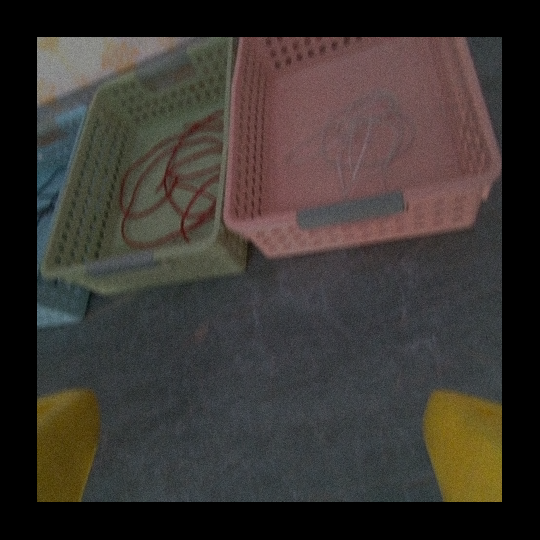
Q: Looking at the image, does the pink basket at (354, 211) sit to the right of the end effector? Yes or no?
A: Yes
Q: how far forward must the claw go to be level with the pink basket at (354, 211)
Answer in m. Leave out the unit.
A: 0.201
